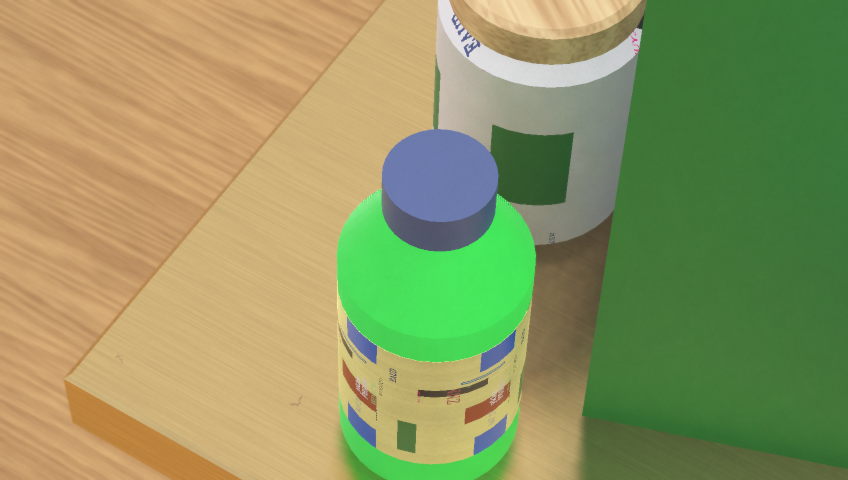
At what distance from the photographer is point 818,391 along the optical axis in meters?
0.627

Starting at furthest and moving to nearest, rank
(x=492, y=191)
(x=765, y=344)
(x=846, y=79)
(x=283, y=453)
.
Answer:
(x=283, y=453)
(x=765, y=344)
(x=492, y=191)
(x=846, y=79)

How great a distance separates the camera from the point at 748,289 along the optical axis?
595 mm

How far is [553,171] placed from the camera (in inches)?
26.11

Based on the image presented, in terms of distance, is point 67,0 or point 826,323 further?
point 67,0

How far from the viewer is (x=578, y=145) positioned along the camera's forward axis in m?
0.655

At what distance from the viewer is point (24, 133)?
1879 millimetres

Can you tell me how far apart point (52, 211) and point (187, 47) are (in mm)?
206

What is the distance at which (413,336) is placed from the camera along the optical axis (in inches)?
22.98

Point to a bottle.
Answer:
(433,313)

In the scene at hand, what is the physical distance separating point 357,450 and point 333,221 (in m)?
0.087

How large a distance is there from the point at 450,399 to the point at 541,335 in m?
0.080

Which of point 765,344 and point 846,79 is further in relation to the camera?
point 765,344

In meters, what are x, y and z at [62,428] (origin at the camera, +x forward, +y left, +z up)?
(1.712, 0.279, -0.146)

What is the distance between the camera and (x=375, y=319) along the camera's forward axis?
1.922 ft

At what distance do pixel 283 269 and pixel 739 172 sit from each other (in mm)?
186

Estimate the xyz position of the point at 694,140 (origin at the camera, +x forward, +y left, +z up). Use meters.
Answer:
(0.550, -0.067, 0.025)

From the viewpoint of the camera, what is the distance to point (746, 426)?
0.650 meters
